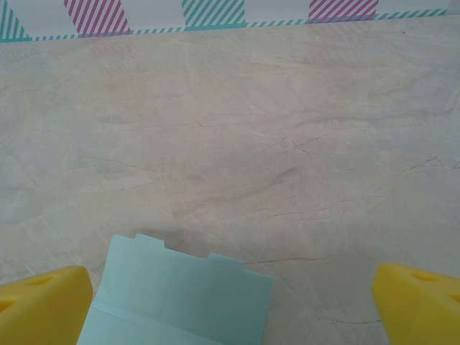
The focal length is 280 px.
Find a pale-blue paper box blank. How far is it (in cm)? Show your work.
Location: (160, 295)
Opposite edges: (98, 290), (271, 290)
Size in the image = 271 - 98 = 173 px
True size ~ 10.0 cm
Distance = focal length * true size / size in the image = 280 * 10.0 / 173 = 16.2 cm
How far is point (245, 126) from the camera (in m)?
0.245
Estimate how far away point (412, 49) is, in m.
0.297
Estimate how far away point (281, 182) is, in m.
0.203
